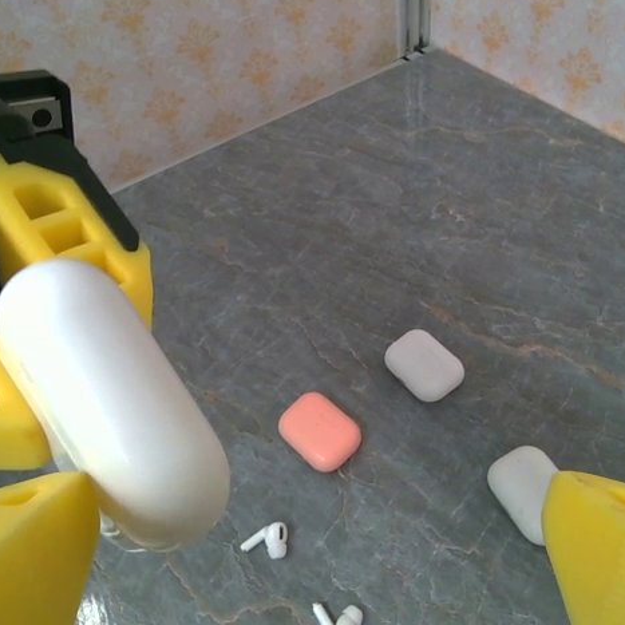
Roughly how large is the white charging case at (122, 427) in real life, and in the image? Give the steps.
True span ≈ 5.9 cm
Endpoints: (21, 270), (194, 539)
Span in pixels = sqrt((194 - 21)^2 + (539 - 270)^2) = 320 px
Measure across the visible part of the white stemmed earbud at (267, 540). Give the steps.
True span ≈ 2.8 cm
Endpoints: (246, 540), (287, 540)
Span in pixels = 287 - 246 = 41 px
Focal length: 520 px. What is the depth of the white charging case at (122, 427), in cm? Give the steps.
Depth = focal length * true span / span in pixels = 520 * 5.9 / 320 = 9.6 cm
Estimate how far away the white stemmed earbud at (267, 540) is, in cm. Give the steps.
Depth = focal length * true span / span in pixels = 520 * 2.8 / 41 = 35.5 cm
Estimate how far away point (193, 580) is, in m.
0.345
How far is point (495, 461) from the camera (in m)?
0.370
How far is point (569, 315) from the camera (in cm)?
43.8
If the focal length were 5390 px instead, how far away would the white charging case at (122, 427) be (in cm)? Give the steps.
Depth = focal length * true span / span in pixels = 5390 * 5.9 / 320 = 99.4 cm
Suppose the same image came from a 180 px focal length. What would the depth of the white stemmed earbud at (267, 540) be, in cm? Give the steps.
Depth = focal length * true span / span in pixels = 180 * 2.8 / 41 = 12.3 cm
